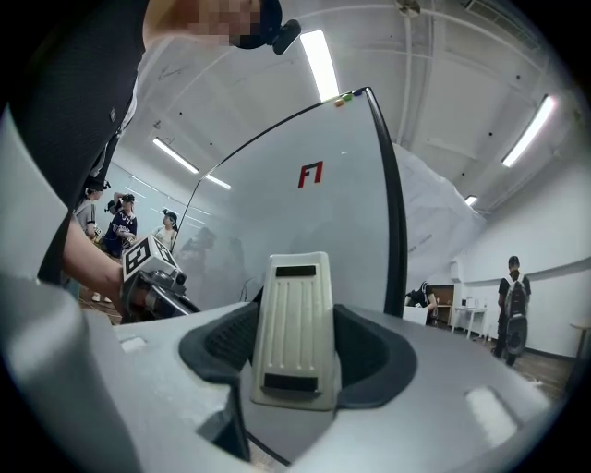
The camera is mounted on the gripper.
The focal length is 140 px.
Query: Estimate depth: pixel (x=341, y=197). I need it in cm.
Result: ~21.0 centimetres
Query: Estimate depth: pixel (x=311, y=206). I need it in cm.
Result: ~23.5 centimetres
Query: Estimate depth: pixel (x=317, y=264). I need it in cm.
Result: ~10.9 centimetres
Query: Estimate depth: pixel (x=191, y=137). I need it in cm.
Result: ~232.0 centimetres
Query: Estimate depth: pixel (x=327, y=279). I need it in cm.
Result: ~10.1 centimetres
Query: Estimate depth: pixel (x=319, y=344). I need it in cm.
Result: ~7.4 centimetres
